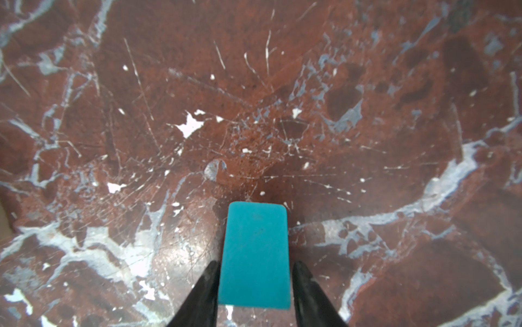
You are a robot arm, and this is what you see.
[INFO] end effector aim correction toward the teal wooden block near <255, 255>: right by 0.2 cm, up by 1.8 cm
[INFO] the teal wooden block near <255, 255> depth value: 8.1 cm
